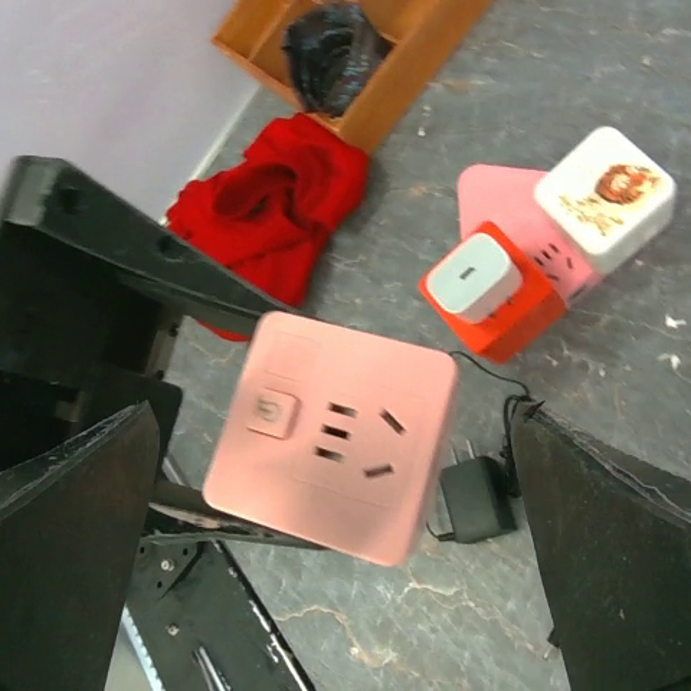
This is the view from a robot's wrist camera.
(1) If the pink socket cube at <324, 467> tows the white charger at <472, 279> behind it, which way is the pair heading in the image, right or left?
Solution: left
(2) Printing this photo line by line beginning at the top, would the pink socket cube at <324, 467> start printing earlier than the white charger?
Solution: no
(3) If this photo were rotated 90 degrees counterclockwise, would the pink socket cube at <324, 467> end up below or above the white charger?
Solution: below
(4) Nudging the white cube at <605, 193> so it sits further from the image's vertical centre line means moving it which way, left or right?
Solution: right
